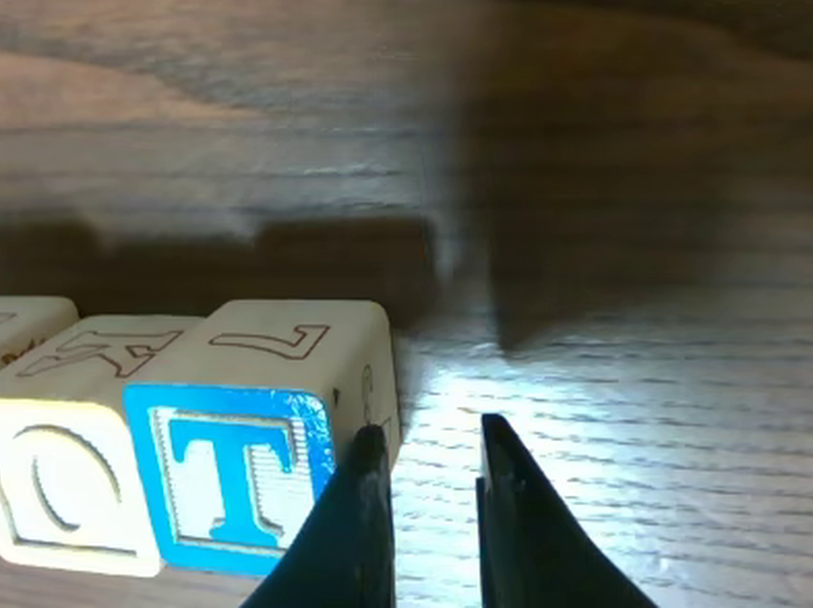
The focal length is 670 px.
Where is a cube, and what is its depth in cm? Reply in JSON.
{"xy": [40, 418], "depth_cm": 9.6}
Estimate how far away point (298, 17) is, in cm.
10.1
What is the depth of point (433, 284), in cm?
10.9
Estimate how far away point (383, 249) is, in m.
0.109
